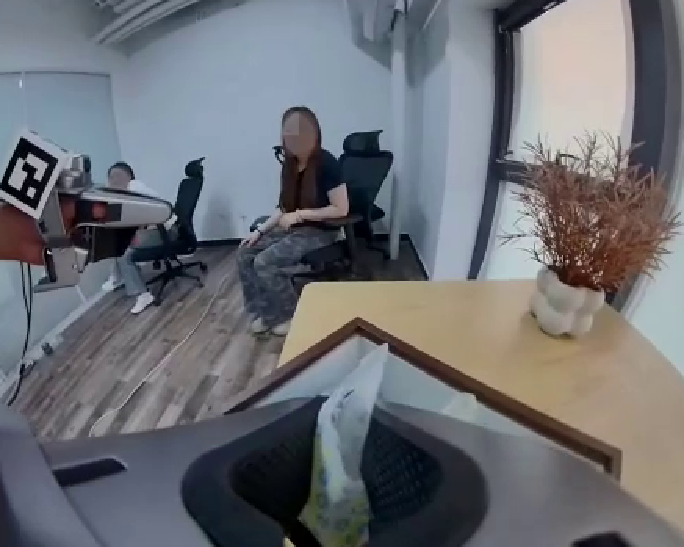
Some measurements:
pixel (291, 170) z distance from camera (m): 1.2
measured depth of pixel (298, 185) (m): 1.2
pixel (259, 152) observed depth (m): 2.2
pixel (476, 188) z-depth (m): 1.2
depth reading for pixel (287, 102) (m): 2.0
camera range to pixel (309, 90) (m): 1.9
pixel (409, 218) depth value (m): 2.4
